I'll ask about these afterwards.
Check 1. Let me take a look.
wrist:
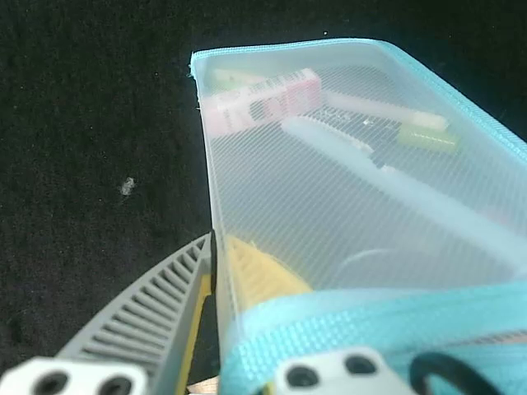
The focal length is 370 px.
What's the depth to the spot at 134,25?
225 mm
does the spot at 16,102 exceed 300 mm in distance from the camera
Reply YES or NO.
NO
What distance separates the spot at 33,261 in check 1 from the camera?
248 mm
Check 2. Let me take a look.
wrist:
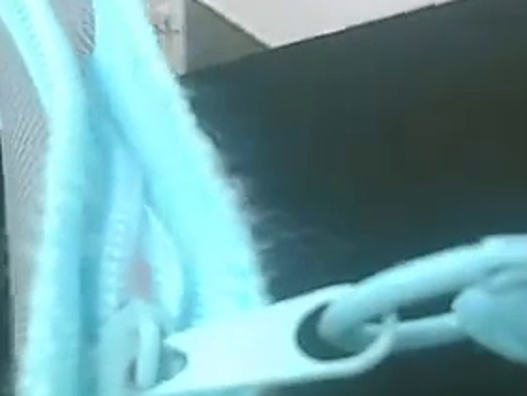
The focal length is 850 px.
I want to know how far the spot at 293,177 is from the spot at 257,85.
104 mm
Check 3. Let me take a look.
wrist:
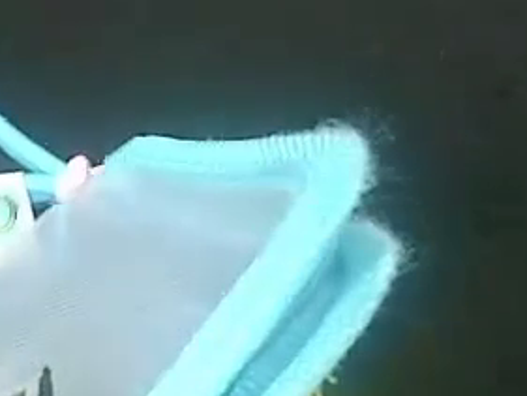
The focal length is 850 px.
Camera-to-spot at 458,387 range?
259 mm
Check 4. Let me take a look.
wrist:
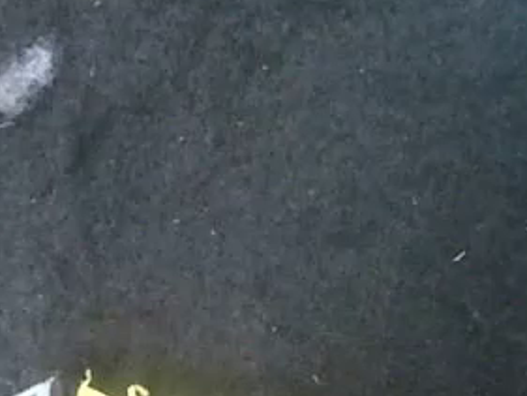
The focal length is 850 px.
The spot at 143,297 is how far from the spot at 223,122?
32 mm
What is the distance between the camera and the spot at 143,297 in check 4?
135 mm
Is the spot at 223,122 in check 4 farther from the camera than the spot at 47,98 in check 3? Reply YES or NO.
NO
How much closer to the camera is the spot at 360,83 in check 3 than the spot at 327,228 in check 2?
123 mm
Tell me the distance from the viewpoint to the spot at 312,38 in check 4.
150 mm
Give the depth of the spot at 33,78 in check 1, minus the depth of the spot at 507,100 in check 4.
74 mm
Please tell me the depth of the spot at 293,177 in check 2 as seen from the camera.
477 mm
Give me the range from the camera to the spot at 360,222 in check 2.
445 mm
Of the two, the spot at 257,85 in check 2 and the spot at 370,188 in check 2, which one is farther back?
the spot at 257,85 in check 2
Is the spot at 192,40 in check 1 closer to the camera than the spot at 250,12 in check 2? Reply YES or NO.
YES
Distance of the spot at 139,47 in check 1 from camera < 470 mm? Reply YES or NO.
YES
